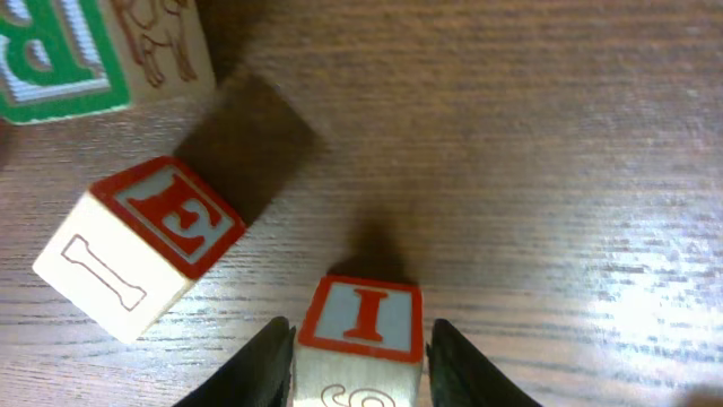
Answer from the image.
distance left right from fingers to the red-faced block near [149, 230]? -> left 4.6 cm
